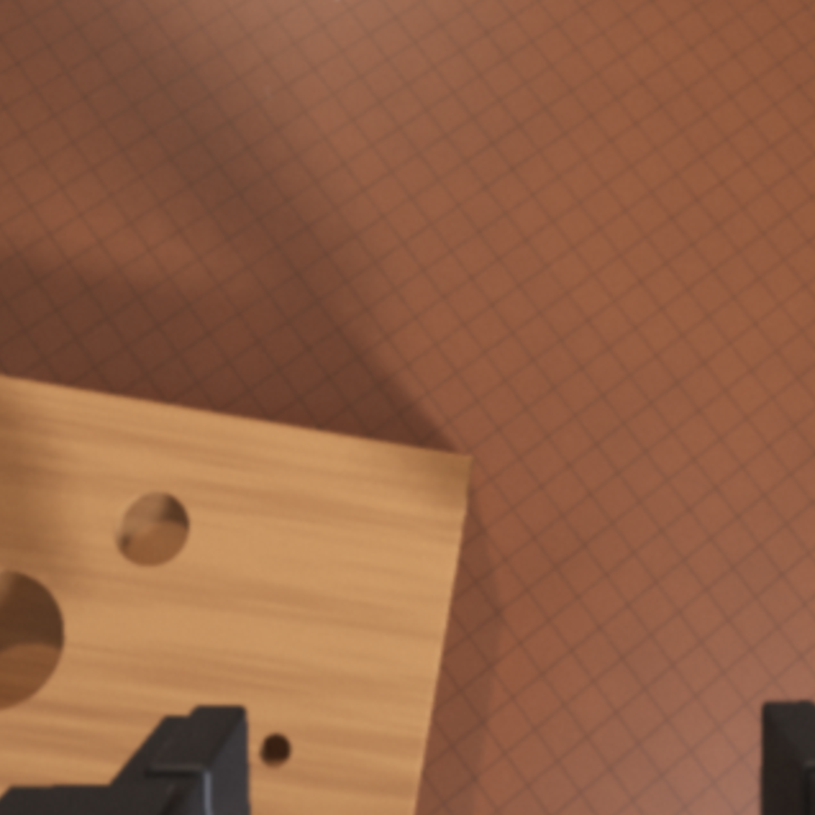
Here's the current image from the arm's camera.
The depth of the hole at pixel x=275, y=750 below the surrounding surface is 0.5 cm.
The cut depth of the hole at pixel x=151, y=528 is 0.4 cm.
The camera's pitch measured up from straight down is 7°.
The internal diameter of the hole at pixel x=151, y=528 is 1.5 cm.
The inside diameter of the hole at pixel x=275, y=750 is 0.6 cm.
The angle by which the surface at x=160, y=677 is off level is 0°.
